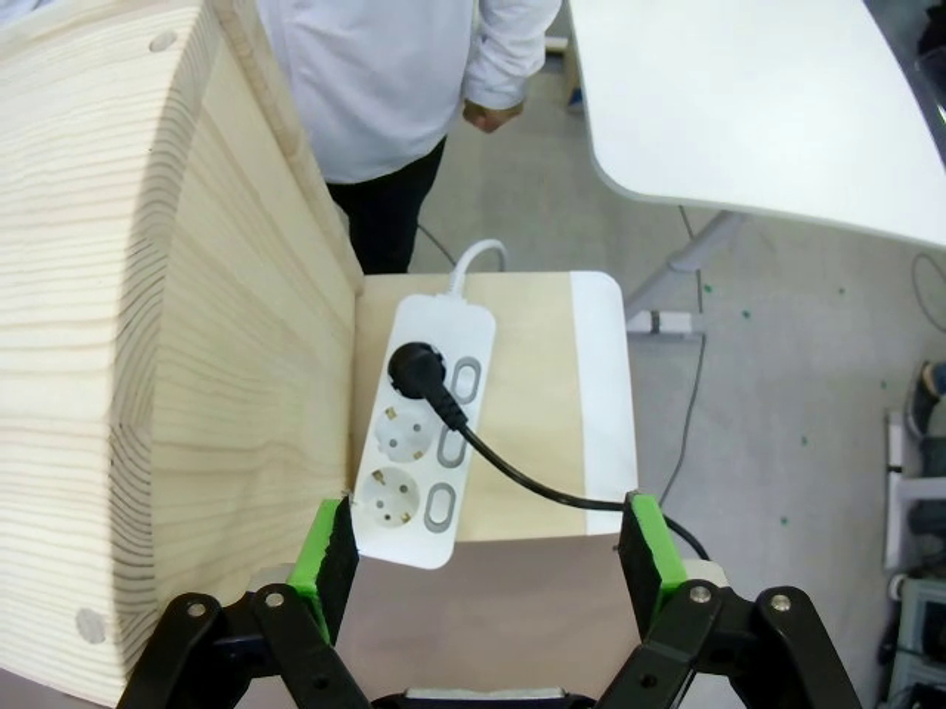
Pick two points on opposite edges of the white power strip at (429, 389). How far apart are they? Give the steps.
Physical size ≈ 17.7 cm
Edges: (395, 562), (448, 295)
Size in pixels = √((448 - 395)² + (562 - 295)²) = 272 px
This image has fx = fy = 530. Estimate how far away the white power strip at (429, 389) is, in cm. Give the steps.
Depth = focal length · physical size / size in pixels = 530 · 17.7 / 272 = 34.5 cm
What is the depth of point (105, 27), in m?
0.10
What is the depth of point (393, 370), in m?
0.33
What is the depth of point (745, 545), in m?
1.29
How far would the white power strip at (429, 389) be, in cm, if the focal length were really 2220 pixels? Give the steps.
Depth = focal length · physical size / size in pixels = 2220 · 17.7 / 272 = 144.5 cm
